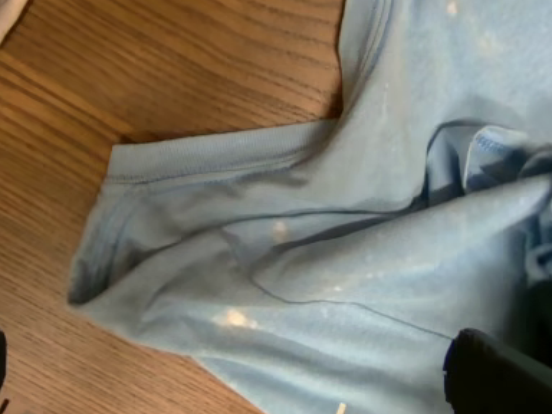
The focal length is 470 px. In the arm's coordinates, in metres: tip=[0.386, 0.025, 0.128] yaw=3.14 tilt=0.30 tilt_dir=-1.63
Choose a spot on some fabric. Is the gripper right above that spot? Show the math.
Fabric: at (299, 250)
Spot straight below the gripper: (222, 209)
Offset right in the picture ≈ 0.038 m
Offset up in the picture ≈ -0.021 m
Picture right, in the arm's axes = (cos(yaw), sin(yaw)) = (cos(3.14), sin(3.14)) = (-1.000, 0.002)
Picture up, in the arm's axes = (-sin(yaw), cos(yaw)) = (-0.002, -1.000)
Move = offset right * picture right + offset up * picture up = 0.038 * (-1.000, 0.002) + (-0.021) * (-0.002, -1.000) = (-0.038, 0.021) m
Target = tip + move = (0.386, 0.025) + (-0.038, 0.021) = (0.348, 0.046) m
Distance to move = sqrt((-0.038)^2 + 0.021^2) = 0.043 m
Lined up (within 0.02 m)? 0.043 >= 0.02, so no
